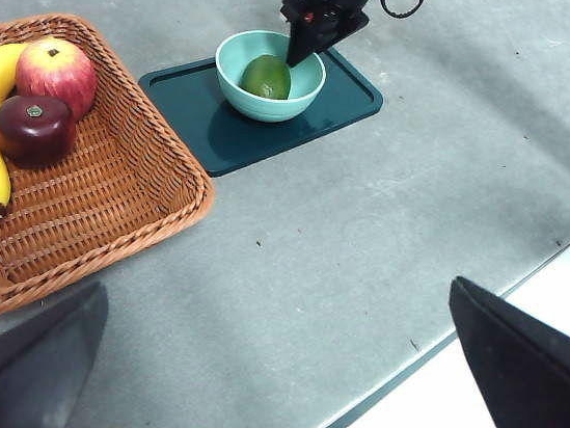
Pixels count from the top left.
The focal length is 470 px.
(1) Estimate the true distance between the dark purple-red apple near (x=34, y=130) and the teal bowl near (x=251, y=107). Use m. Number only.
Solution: 0.200
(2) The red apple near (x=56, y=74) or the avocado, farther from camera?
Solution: avocado
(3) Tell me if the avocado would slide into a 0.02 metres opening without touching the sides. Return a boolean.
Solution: false
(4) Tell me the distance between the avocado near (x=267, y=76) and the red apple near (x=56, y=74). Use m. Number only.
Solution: 0.202
